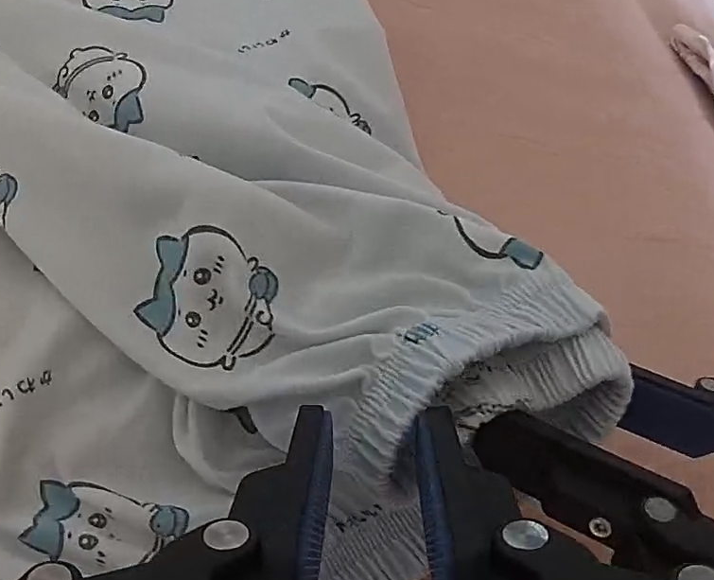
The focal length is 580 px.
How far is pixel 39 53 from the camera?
16.4 cm

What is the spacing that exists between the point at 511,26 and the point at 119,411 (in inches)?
11.57

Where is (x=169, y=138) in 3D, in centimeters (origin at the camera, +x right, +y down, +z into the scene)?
(-5.6, -4.5, 16.3)

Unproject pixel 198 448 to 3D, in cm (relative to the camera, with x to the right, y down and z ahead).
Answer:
(-3.8, 3.8, 13.1)

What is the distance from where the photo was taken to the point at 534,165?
24.9 cm

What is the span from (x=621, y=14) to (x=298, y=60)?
0.334 meters

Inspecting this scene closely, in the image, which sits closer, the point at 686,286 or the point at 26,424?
the point at 26,424

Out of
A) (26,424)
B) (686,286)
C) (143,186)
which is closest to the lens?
(26,424)

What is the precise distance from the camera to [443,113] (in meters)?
0.241

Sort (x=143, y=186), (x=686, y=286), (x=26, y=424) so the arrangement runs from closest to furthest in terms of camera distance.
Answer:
(x=26, y=424)
(x=143, y=186)
(x=686, y=286)

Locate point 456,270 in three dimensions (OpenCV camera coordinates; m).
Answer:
(0.028, -0.006, 0.163)

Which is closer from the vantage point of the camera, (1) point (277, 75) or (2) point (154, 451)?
(2) point (154, 451)

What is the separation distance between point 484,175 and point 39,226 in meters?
0.170

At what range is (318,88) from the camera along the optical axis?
7.90 inches

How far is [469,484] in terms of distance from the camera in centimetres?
9.5

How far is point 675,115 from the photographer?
0.342 meters

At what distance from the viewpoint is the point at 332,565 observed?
0.422 ft

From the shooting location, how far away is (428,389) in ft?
0.420

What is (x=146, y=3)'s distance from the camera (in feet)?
0.652

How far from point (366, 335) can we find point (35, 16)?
0.543ft

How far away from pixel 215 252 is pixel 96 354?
0.040m

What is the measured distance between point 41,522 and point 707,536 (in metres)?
0.141

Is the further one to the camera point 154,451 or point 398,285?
point 398,285
